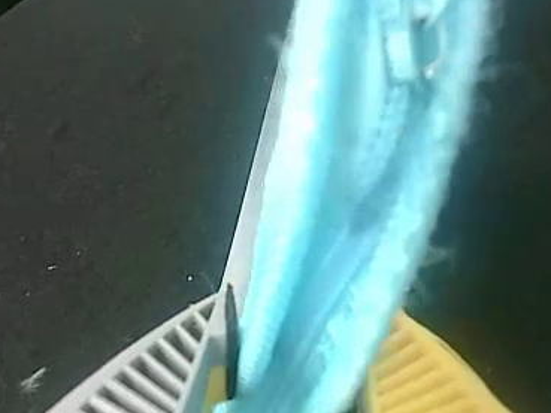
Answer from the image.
[request] Tell me which of the point at (269, 301) and the point at (181, 114) is more distant from the lens. Use a full sentence.
[reply] Seen from the camera, of the point at (269, 301) and the point at (181, 114) the further one is the point at (181, 114).
[request] Out of the point at (5, 84) and the point at (503, 348), which one is the farther away? Use a full sentence.
[reply] Comparing how far the point at (5, 84) and the point at (503, 348) are from the camera, the farther is the point at (5, 84).
[request] Need depth of the point at (203, 191) from the camera. [meters] A rough figure will do. Use a full sentence.
[reply] The point at (203, 191) sits 0.35 meters from the camera.
[request] Find the depth of the point at (58, 382). [meters] A rough figure will do. Use a full sentence.
[reply] From where the picture was taken, the point at (58, 382) is about 0.30 meters away.
[request] Kindly provide the distance between the point at (181, 114) and the point at (503, 348). [meters] A rough figure will do. Use a full sentence.
[reply] From the point at (181, 114) to the point at (503, 348) it is 0.22 meters.
[request] How far back from the lens is the point at (388, 385)? [meters] A rough figure will do. Use a full sentence.
[reply] Seen from the camera, the point at (388, 385) lies at a depth of 0.11 meters.
